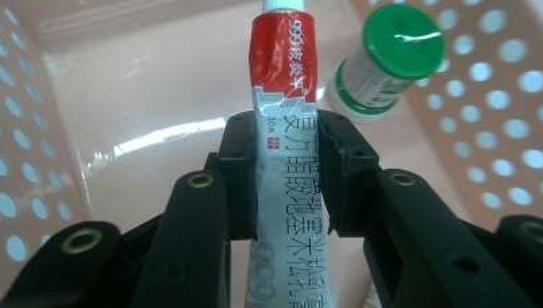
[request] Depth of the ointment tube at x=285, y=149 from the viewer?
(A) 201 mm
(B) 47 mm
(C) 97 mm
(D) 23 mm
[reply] C
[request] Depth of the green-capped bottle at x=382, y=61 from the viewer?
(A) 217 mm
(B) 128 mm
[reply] B
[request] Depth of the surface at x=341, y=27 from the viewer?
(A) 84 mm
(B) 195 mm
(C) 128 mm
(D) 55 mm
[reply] B
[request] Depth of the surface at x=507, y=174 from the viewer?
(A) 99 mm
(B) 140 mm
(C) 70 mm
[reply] B
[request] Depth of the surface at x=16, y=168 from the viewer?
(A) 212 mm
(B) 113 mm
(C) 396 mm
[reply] B
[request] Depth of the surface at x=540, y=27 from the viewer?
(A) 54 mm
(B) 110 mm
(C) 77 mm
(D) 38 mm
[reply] B
